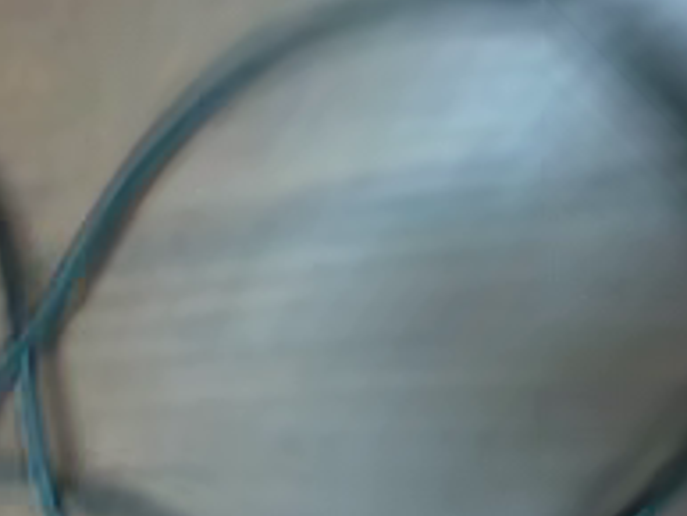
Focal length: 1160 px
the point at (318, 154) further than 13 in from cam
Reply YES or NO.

NO

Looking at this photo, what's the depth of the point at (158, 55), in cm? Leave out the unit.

27.0

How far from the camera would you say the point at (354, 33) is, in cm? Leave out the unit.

26.1

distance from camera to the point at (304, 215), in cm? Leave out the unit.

26.6

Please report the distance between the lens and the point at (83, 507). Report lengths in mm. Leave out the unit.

283

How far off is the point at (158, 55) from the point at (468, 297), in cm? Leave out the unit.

8.9

